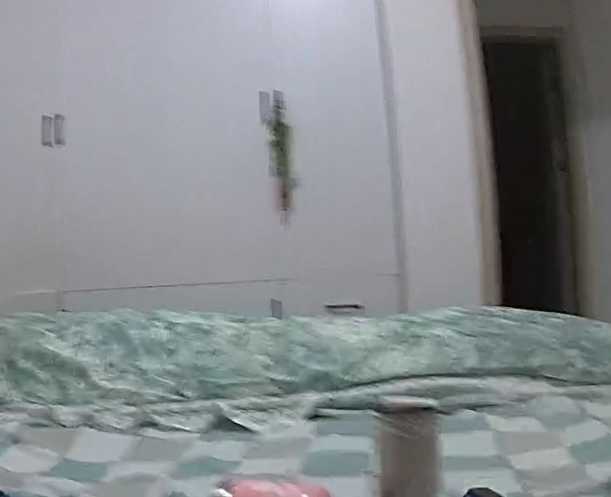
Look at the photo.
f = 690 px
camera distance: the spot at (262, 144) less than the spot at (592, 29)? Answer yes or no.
Yes.

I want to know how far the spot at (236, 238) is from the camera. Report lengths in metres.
It's 2.51 meters away.

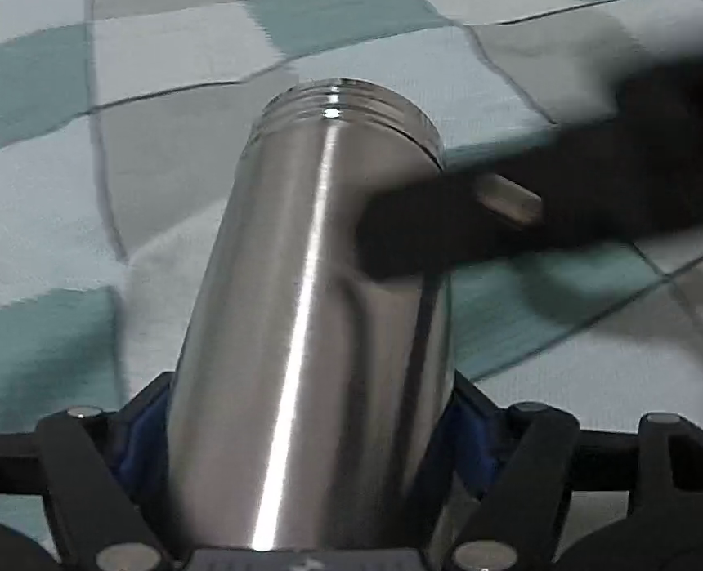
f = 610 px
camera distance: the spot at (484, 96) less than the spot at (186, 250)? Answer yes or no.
No.

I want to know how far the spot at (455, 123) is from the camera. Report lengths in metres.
It's 0.26 meters away.

